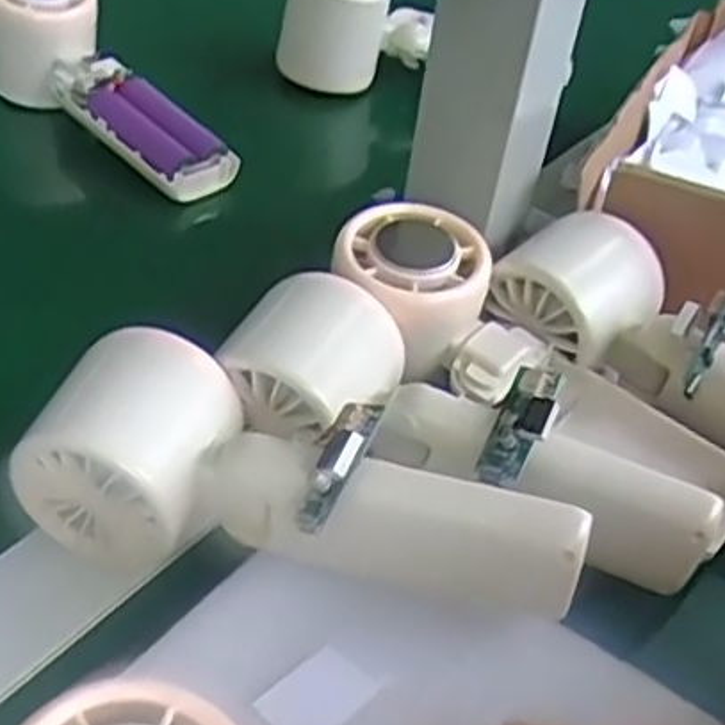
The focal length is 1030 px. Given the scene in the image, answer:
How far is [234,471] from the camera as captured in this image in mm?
300

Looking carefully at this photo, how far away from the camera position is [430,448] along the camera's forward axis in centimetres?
32.8

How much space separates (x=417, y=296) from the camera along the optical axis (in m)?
0.356

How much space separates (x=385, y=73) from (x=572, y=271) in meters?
0.240

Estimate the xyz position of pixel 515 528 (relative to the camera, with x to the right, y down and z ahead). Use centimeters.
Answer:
(4.2, 4.5, 28.0)

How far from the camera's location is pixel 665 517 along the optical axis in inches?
12.29

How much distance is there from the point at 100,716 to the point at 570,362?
22.8 cm

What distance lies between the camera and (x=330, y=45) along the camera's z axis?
577 mm

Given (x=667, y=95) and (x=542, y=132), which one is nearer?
(x=542, y=132)

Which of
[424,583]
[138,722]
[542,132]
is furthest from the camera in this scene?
[542,132]

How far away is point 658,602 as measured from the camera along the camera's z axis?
32.7 centimetres

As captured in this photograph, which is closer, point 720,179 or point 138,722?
point 138,722

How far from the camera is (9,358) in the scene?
73.2cm

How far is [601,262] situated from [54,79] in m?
0.288

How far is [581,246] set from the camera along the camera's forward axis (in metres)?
0.409

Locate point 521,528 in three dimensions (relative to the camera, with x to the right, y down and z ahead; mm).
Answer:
(43, 45, 279)

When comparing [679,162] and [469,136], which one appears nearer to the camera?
[469,136]

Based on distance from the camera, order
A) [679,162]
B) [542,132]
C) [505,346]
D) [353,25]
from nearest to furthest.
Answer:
[505,346] → [542,132] → [679,162] → [353,25]

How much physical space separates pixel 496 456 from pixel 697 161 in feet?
0.766

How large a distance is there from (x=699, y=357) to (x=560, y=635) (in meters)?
0.112

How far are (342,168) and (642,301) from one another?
0.296 metres

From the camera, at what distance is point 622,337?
386 mm

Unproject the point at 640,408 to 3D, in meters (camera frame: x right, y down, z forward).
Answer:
(0.098, 0.017, 0.369)
